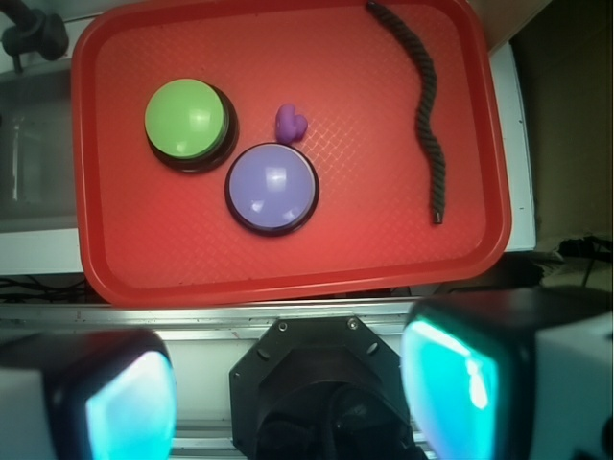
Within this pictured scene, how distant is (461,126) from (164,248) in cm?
31.5

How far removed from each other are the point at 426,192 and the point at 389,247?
6.6cm

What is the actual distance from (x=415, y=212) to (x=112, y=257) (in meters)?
0.295

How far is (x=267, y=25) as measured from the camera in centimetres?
30.7

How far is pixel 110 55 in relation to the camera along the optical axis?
30.4 centimetres

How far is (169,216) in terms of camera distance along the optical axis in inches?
11.82

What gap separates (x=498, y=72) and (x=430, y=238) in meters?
0.197

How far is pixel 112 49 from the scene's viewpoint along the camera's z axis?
0.999ft

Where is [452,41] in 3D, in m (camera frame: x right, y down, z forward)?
(0.165, -0.198, 0.308)

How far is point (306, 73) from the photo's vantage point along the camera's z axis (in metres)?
0.306

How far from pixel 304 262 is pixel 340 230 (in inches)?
1.77

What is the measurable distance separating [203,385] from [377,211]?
23.6 centimetres

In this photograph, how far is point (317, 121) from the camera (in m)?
0.305

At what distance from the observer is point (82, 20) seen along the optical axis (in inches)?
12.13

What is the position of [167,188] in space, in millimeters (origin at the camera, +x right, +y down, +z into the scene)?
(-119, -44, 301)

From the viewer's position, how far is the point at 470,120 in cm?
30.8

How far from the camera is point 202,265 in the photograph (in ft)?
0.980

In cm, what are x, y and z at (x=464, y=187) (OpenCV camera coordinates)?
(17.0, -4.6, 30.5)
